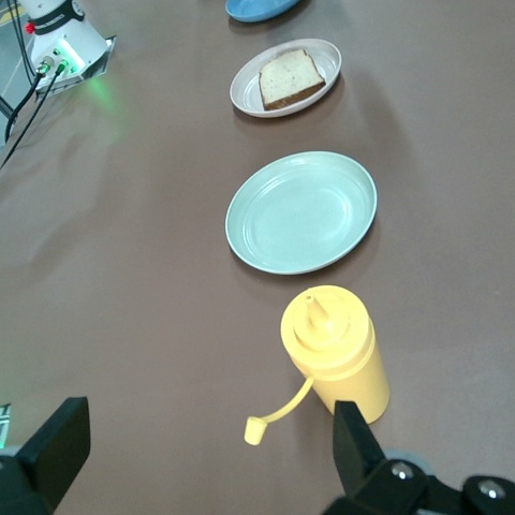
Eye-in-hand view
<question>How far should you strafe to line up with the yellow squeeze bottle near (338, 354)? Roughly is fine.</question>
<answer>right by 74 mm</answer>
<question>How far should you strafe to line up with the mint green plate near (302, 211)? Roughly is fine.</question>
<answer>right by 93 mm</answer>
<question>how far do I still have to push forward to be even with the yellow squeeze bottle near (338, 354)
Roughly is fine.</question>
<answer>105 mm</answer>
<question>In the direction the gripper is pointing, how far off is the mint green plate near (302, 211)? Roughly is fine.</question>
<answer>401 mm</answer>
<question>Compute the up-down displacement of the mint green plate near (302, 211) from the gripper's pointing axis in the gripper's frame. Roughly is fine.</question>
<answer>up by 77 mm</answer>
